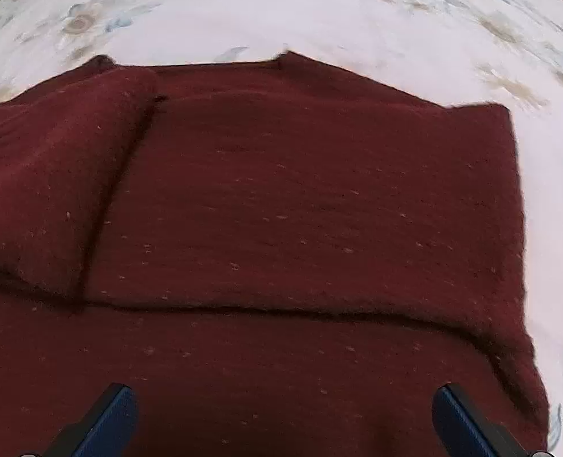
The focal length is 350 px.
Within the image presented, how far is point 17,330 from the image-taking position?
0.535 ft

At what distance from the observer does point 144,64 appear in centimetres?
28.9

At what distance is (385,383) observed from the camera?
14.9cm

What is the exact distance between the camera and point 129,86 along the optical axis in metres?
0.216

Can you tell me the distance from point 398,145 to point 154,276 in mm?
167

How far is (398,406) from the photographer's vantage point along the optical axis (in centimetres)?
14.3

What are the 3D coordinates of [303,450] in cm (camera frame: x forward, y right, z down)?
(13.5, 1.0, 9.9)

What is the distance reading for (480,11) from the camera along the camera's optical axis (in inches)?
15.38

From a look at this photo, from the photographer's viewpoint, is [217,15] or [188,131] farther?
[217,15]

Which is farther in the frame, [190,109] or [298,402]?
[190,109]

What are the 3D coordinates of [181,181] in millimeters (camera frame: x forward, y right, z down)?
(210, -61, -30)

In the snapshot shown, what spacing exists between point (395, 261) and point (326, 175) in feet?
0.213

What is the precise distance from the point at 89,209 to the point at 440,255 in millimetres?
198

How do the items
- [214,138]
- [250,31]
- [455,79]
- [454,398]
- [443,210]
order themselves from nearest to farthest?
[454,398]
[443,210]
[214,138]
[455,79]
[250,31]

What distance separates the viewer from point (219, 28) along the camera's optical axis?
1.049ft

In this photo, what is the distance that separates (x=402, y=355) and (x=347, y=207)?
0.086 metres

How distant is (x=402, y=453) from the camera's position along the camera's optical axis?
0.429ft

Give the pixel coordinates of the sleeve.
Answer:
[37, 190]
